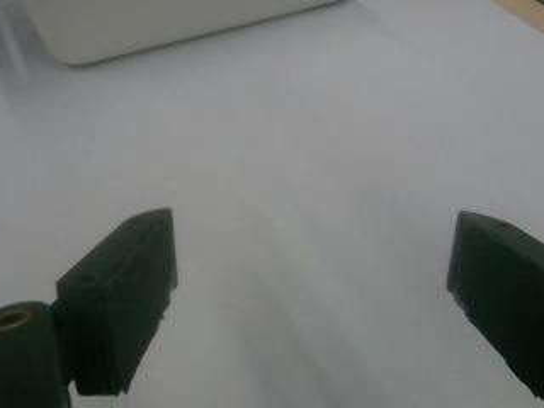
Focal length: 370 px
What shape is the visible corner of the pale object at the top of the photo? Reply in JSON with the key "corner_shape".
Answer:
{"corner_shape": "rounded"}
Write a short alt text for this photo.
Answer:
Two dark gripper fingers are spread open above a plain white surface, with the edge of a pale flat object behind them.
Relative to the camera, is the spot at (174,26) nearer than pixel (395,305)?
Answer:
No
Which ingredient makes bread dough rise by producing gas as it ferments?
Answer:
Yeast
For this photo, is pixel (532,147) or pixel (515,357) closer to the camera? Tell me briefly.
Answer:
The nearer one is pixel (515,357).
Looking at this photo, what's the depth of pixel (247,101)? (Unit: cm) Roughly is fine. Tell me briefly.
Answer:
It's roughly 25 centimeters from the lens.
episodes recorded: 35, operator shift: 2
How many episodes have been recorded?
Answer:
35 episodes
I'd like the distance from the camera to pixel (536,303). (Unit: cm) Roughly is fine. Tell me briefly.
Answer:
Roughly 7 centimeters from the viewpoint.
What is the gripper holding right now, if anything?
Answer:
Nothing, it's empty
